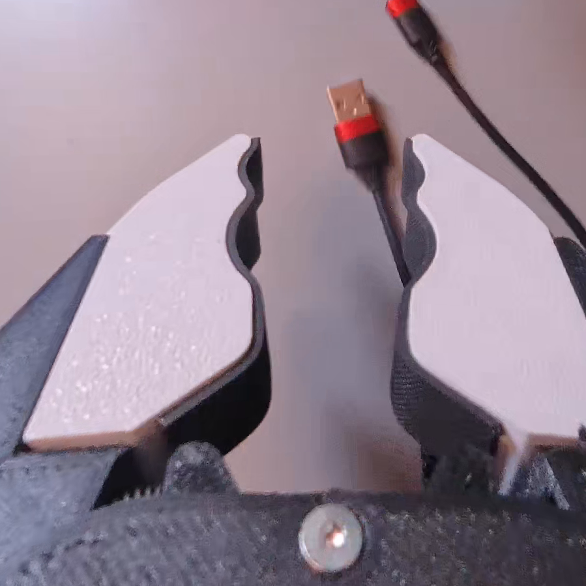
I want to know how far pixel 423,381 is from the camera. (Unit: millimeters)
About 73 mm.

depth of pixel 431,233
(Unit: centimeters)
About 9.3 cm.

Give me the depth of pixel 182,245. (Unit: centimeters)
About 9.3 cm.

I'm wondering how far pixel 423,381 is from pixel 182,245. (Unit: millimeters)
About 46 mm.

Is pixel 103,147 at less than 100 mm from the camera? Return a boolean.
False

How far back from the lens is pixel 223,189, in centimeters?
About 10.4 cm.

